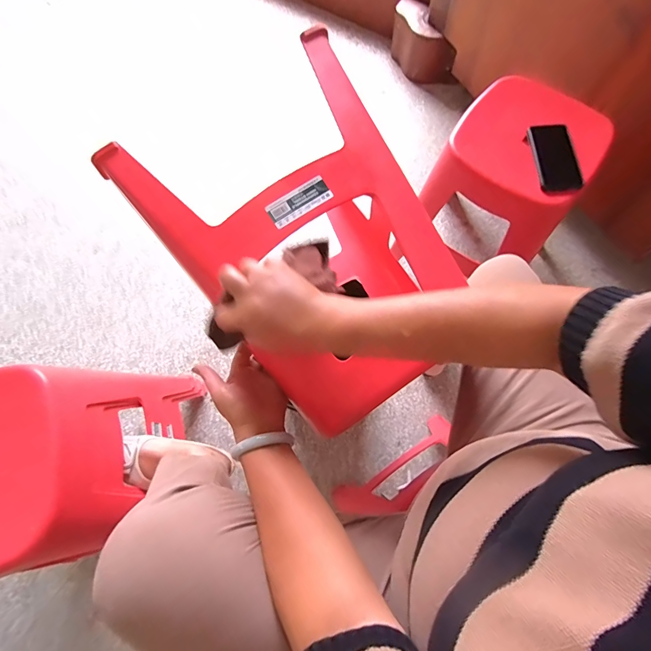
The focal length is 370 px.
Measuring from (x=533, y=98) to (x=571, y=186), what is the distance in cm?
22.9

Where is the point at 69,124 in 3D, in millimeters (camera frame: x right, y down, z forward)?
(-961, -754, 1408)

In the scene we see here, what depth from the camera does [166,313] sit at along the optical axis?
117.2cm

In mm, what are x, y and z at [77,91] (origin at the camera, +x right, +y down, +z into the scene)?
(-971, -914, 1468)

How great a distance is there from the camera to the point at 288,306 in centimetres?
38.6

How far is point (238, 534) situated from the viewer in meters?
0.362

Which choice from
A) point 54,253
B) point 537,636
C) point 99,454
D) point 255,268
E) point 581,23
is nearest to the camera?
point 537,636

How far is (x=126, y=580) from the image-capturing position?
0.310 m

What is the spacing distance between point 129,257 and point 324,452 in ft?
2.923

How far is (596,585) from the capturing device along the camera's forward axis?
0.202 m

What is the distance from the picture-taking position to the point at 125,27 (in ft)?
5.236

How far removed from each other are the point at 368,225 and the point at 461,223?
0.582 meters

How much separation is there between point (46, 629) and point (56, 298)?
0.914 metres

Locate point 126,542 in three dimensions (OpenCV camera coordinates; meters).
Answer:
(-0.176, 0.192, 0.331)

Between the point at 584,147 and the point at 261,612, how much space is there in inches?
37.64

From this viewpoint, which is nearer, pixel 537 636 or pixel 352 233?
pixel 537 636

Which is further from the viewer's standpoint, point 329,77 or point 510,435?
point 329,77

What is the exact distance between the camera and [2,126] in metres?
1.416

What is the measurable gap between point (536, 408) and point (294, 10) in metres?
1.908

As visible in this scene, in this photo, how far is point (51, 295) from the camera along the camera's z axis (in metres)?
1.223

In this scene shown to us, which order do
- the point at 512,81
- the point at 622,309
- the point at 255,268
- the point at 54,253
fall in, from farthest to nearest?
the point at 54,253 > the point at 512,81 > the point at 255,268 > the point at 622,309

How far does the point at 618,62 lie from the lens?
3.331 ft

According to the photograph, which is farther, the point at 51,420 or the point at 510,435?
the point at 51,420
